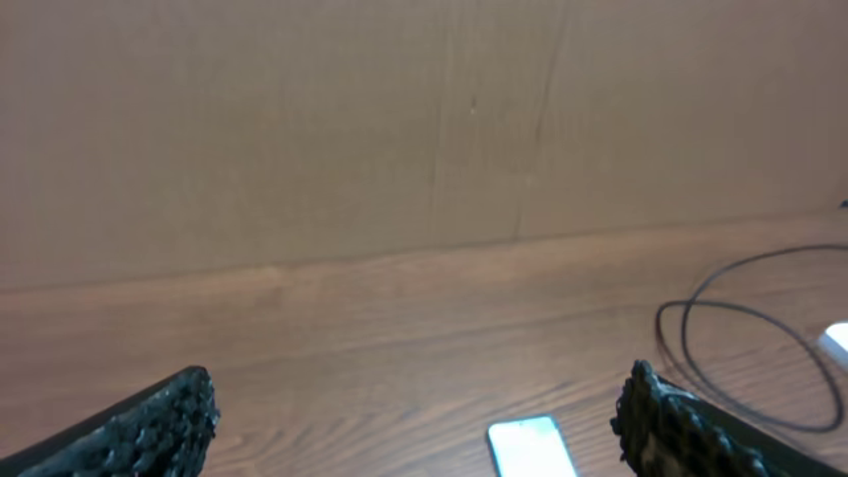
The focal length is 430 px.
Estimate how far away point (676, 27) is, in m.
0.538
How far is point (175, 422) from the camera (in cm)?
8.0
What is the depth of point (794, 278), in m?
0.666
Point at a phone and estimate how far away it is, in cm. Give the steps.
Location: (525, 439)
Opposite edges: (494, 456), (564, 444)
Span in the image = sqrt((564 - 494)^2 + (456 - 444)^2) = 71 px
Real span: about 7.5 cm
Depth = focal length * real span / span in the image = 430 * 7.5 / 71 = 45.4 cm
